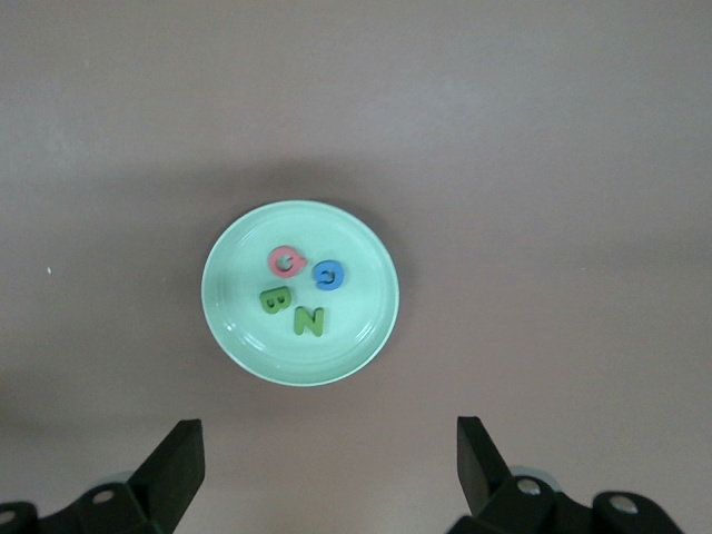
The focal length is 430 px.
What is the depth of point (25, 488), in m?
0.53
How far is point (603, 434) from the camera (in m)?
0.51
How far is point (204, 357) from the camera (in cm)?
47.9
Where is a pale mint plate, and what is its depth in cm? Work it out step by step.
Pixel: (290, 345)
Edge pixels: (203, 293), (398, 293)
Size in pixels = 398 - 203 = 195 px
True size ≈ 19.7 cm
Depth = focal length * true size / size in pixels = 430 * 19.7 / 195 = 43.4 cm
